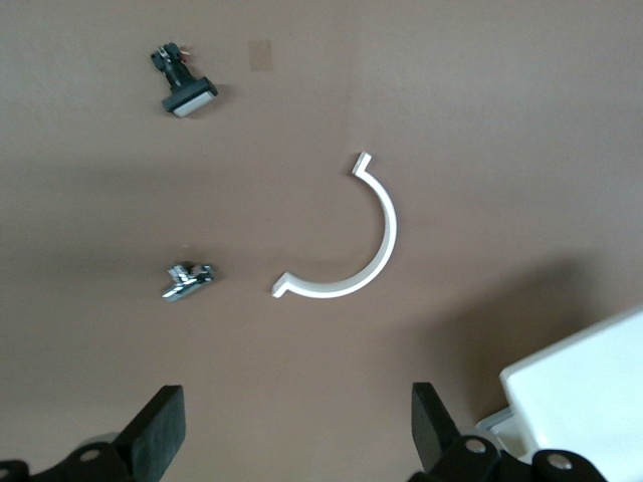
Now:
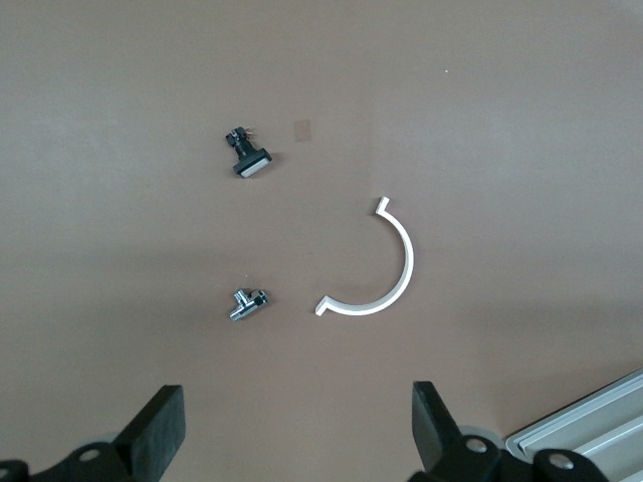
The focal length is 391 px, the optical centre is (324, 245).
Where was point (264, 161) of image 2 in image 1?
[207, 95]
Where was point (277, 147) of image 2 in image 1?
[225, 76]
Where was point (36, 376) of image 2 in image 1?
out of view
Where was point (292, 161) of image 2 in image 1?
[246, 97]
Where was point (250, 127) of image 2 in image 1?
[187, 44]
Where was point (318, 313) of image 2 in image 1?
[277, 295]
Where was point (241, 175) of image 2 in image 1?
[174, 113]
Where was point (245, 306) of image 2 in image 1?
[184, 285]
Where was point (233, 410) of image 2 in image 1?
hidden
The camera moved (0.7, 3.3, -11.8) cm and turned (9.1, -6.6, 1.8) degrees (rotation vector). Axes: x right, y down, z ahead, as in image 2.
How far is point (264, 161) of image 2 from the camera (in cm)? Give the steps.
In image 1: (207, 95)
Lens distortion: small
Corrected for the turn = (207, 95) rotated by (-9.1, 6.6, -1.8) degrees = (255, 168)
Shift in x = 255 - 264 = -9 px, too small to triangulate
Depth by eye ≈ 53.3 cm
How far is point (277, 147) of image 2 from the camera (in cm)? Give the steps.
In image 1: (225, 76)
Lens distortion: small
Corrected for the turn = (225, 76) rotated by (-9.1, 6.6, -1.8) degrees = (272, 151)
Shift in x = 272 - 277 = -5 px, too small to triangulate
Depth by eye ≈ 54.9 cm
